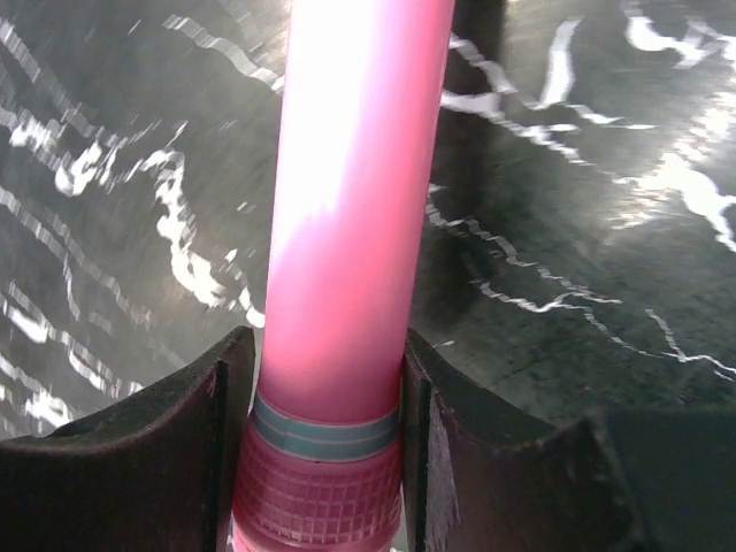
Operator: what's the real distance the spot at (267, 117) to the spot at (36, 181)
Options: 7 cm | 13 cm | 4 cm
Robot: 13 cm
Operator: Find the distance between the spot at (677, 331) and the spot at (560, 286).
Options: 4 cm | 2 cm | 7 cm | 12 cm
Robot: 4 cm
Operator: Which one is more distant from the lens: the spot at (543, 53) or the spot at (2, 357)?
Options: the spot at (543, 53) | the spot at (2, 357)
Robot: the spot at (2, 357)
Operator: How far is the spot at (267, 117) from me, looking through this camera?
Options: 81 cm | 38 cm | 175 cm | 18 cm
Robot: 18 cm
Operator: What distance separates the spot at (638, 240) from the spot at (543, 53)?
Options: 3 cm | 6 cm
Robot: 6 cm
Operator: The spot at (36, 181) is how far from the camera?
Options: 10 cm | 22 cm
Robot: 22 cm
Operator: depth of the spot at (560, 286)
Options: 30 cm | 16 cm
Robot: 16 cm
